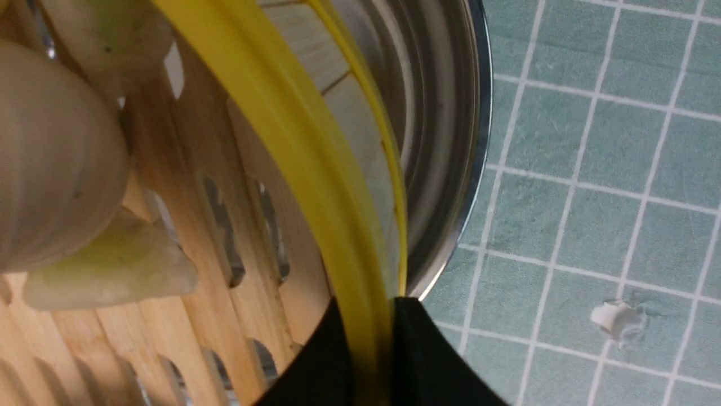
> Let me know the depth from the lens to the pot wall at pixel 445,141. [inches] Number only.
9.4
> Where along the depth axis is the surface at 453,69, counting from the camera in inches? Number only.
9.1
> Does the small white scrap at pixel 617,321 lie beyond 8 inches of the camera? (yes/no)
yes
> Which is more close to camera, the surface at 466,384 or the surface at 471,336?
surface at 466,384
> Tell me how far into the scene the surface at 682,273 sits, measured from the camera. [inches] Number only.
10.9
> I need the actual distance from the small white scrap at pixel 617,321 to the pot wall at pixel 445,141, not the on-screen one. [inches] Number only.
5.8
